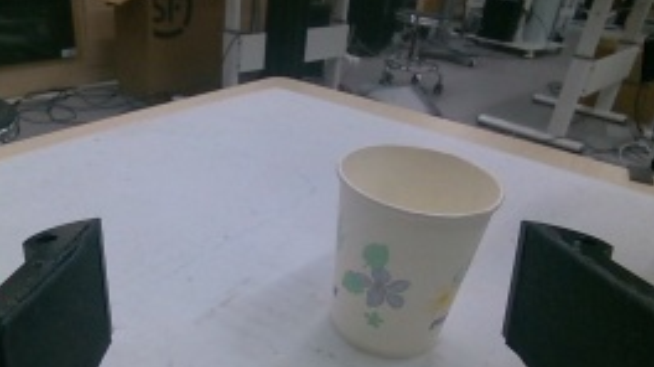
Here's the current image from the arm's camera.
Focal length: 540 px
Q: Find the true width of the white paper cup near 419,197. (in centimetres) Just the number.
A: 5.5
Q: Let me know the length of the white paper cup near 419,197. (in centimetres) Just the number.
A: 9.6
